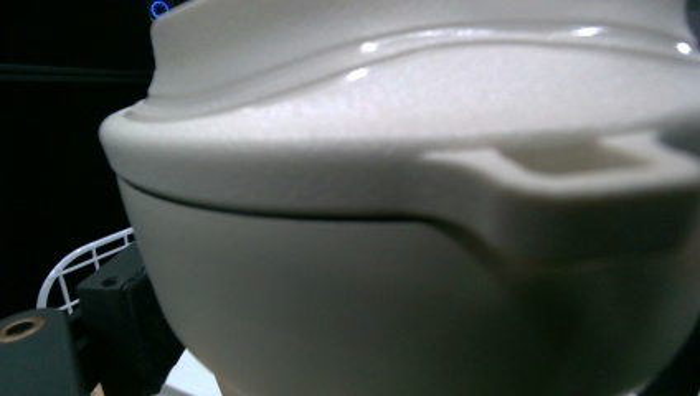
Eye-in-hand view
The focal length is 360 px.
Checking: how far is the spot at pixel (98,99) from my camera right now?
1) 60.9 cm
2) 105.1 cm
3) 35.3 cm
2)
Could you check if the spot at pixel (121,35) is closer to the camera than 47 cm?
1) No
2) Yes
1)
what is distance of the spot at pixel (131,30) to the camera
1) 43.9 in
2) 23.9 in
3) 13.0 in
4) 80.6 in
1)
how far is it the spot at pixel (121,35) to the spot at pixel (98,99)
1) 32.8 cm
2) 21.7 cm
2)
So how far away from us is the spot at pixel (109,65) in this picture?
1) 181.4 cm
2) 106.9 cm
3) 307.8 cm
2)
